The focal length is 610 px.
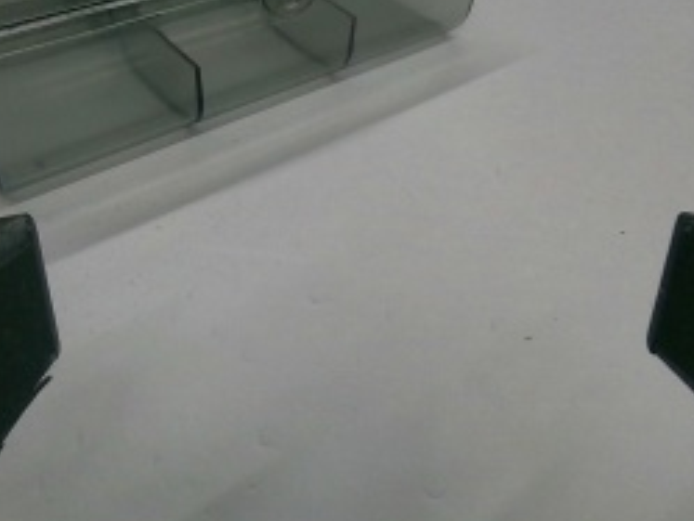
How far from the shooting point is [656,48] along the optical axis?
261 mm

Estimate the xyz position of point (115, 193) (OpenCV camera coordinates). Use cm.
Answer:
(-6.8, -2.0, 17.6)

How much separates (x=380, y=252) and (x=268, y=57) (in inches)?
2.89

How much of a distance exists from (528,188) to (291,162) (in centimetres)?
7.5

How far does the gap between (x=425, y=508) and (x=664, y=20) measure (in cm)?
25.6

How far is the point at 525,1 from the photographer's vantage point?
28.1 centimetres

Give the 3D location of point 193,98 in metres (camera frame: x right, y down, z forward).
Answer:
(-0.046, -0.049, 0.182)

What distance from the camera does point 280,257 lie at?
165mm

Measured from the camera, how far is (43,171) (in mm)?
166

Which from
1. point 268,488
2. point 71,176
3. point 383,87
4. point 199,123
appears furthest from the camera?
point 383,87

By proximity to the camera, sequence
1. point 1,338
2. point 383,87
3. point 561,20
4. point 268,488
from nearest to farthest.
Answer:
point 1,338 < point 268,488 < point 383,87 < point 561,20

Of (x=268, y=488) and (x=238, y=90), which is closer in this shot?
(x=268, y=488)

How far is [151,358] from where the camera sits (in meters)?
0.141

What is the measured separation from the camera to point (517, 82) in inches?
9.22

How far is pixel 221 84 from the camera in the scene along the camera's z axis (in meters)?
0.186

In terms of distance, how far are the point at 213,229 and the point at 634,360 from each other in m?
0.116

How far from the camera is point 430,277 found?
166 mm

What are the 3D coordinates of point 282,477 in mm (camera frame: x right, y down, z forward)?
(-14, 45, 125)

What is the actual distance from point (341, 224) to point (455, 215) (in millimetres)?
35

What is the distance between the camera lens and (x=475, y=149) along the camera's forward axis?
0.671ft

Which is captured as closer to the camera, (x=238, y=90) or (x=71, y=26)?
(x=71, y=26)

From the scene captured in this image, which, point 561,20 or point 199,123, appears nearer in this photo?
point 199,123

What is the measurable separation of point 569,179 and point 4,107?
16.5 centimetres
